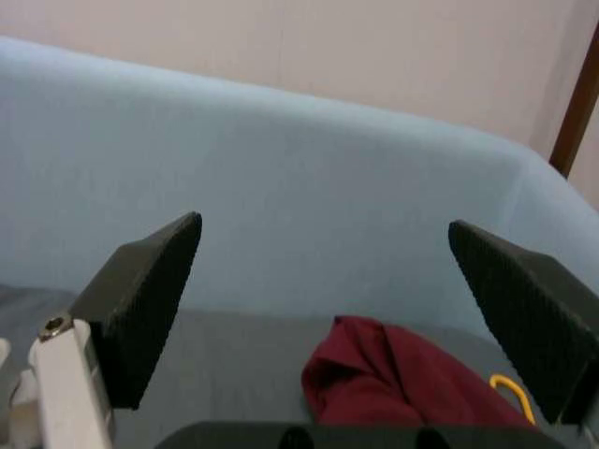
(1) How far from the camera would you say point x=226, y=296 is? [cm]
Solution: Around 71.8 cm
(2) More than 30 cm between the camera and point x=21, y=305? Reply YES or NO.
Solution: YES
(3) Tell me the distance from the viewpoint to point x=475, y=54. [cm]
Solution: Around 74.8 cm
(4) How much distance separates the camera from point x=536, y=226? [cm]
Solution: Around 66.1 cm
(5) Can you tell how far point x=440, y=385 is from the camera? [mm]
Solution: Around 415 mm
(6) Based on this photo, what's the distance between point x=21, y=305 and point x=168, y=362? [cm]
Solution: Around 28.3 cm
